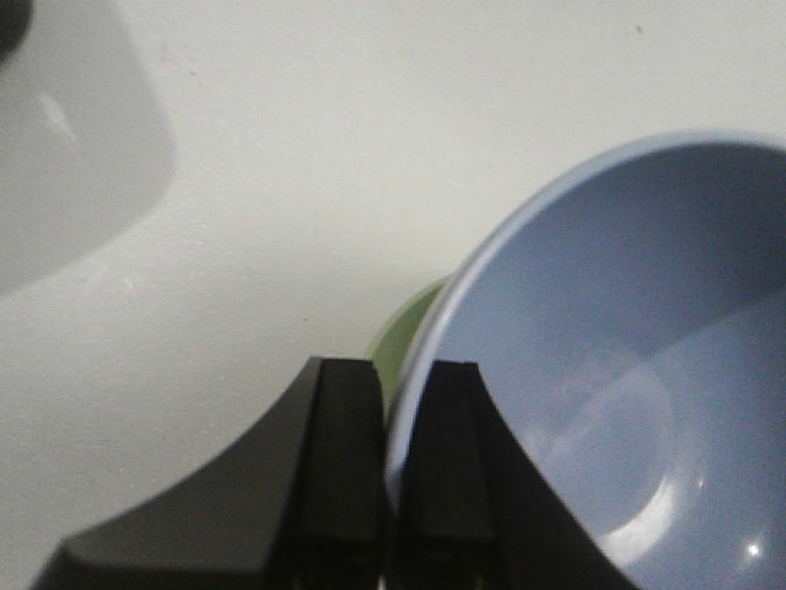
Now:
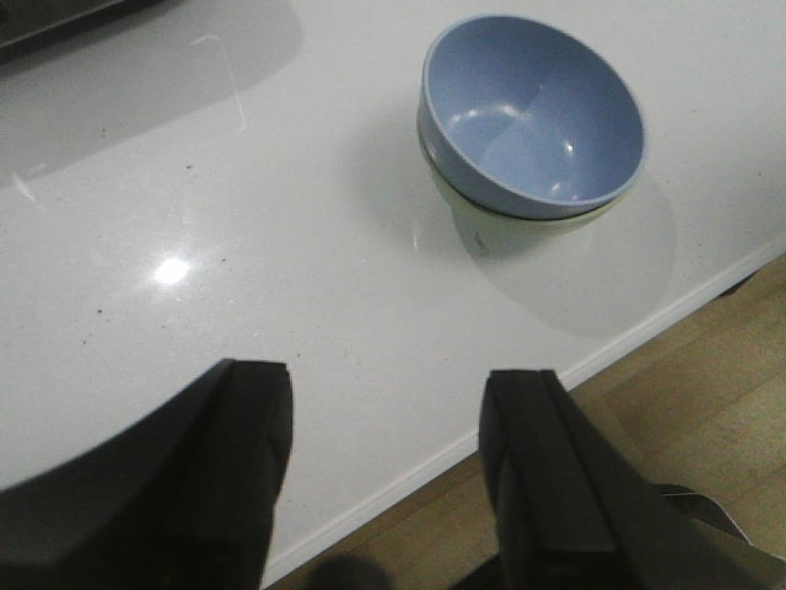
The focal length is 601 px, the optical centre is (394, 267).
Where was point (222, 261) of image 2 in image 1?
out of view
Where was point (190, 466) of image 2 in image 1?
on the gripper
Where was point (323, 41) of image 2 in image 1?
[204, 170]
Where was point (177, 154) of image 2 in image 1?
out of view
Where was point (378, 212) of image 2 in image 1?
hidden
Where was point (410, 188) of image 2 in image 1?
hidden
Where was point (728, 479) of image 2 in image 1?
hidden
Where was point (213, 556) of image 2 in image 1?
on the gripper
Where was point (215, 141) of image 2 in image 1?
[18, 366]
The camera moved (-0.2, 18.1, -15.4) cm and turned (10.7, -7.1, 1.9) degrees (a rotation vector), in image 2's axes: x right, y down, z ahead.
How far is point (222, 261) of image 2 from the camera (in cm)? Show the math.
Match in image 1: out of view, so can't triangulate
Depth ≈ 37.7 cm
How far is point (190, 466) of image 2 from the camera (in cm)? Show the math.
Match in image 1: it moves with the camera, so can't triangulate
Depth ≈ 8.6 cm
